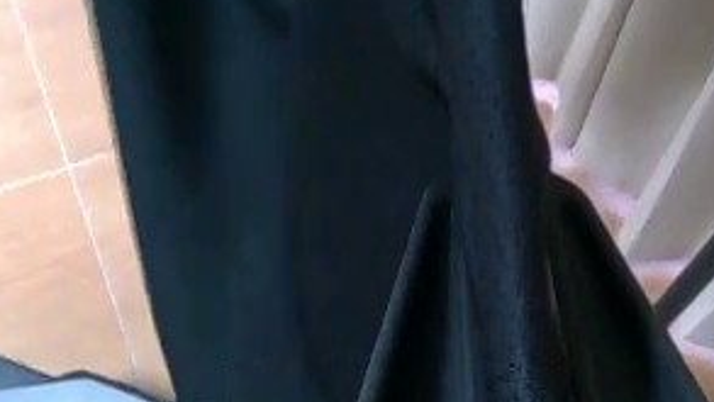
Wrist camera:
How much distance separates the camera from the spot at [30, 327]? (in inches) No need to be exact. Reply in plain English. The spot at [30, 327] lies at roughly 46 in from the camera.
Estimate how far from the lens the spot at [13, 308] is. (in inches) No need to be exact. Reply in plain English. Measured from the camera, the spot at [13, 308] is 47 in away.
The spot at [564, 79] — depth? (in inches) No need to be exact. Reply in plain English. Relative to the camera, the spot at [564, 79] sits at a depth of 50 in.
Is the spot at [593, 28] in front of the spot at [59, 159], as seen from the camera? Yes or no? Yes
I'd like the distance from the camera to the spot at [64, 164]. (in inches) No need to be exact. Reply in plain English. From the look of it, the spot at [64, 164] is 51 in from the camera.
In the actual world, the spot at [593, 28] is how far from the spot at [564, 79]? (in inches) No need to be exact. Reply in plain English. The straight-line distance between the spot at [593, 28] and the spot at [564, 79] is 6 in.
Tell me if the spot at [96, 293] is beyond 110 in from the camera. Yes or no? No
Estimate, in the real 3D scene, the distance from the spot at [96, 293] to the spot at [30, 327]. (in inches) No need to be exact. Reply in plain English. The direct distance between the spot at [96, 293] and the spot at [30, 327] works out to 4 in.
